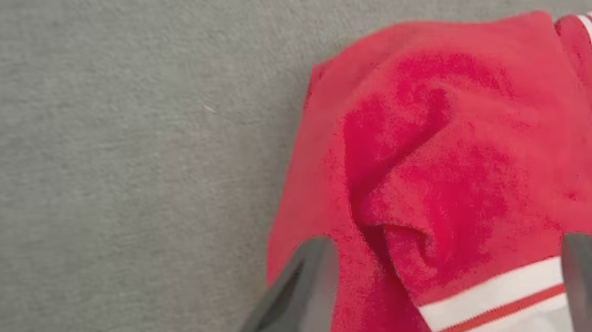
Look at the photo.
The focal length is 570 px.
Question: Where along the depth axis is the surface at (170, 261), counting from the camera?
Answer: 0.248 m

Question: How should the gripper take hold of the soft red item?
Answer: Pinch a raised fold gently, then lift slowly.

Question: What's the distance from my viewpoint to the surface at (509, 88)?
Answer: 0.203 m

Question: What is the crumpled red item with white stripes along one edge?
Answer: It looks like a soft piece of clothing with a striped trim.

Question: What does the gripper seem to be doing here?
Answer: It seems to be reaching in to pick up or fold a piece of fabric.

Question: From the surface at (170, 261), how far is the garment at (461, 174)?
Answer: 0.125 m

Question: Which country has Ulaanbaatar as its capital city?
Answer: Mongolia

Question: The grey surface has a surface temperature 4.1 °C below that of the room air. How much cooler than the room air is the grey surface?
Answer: 4.1 °C

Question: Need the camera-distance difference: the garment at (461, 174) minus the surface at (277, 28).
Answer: -0.114 m

